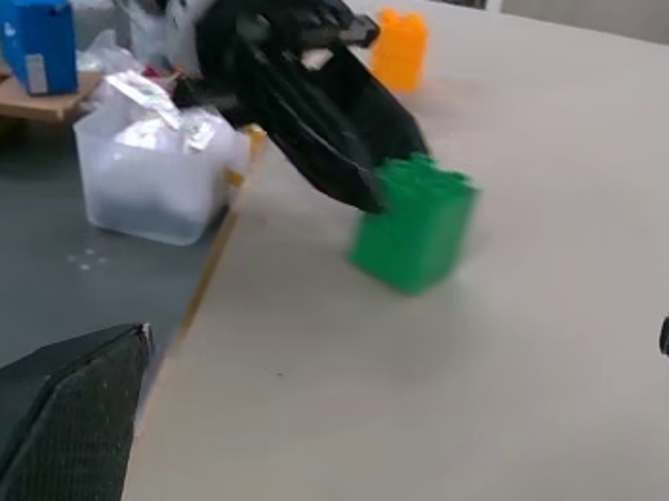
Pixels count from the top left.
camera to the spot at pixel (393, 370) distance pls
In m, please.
0.249
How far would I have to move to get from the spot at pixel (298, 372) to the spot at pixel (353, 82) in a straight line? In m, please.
0.129
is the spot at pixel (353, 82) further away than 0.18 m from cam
Yes.
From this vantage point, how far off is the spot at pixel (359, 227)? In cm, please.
28.9
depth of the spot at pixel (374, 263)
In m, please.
0.291
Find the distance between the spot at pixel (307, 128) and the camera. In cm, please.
26.8
